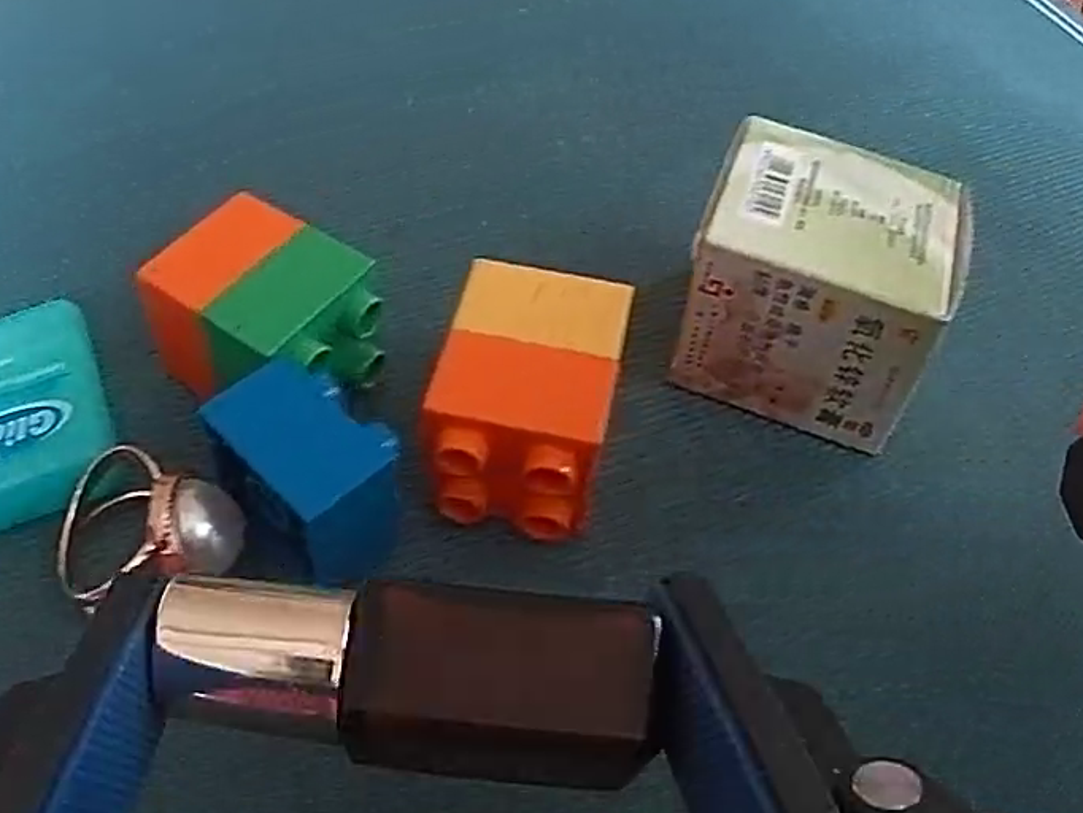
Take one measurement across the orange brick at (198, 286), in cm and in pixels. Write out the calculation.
Physical span ≈ 3.8 cm
Opposite edges: (160, 358), (248, 194)
Span in pixels = √((248 - 160)² + (358 - 194)²) = 186 px
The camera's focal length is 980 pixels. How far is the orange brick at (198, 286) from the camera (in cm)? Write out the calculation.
Distance from the camera = focal length × physical span / span in pixels = 980 × 3.8 / 186 = 20.0 cm
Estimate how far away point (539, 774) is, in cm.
9.9
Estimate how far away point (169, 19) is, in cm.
31.8
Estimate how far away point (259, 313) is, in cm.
17.9
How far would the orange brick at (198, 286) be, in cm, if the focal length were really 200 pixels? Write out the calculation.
Distance from the camera = focal length × physical span / span in pixels = 200 × 3.8 / 186 = 4.1 cm
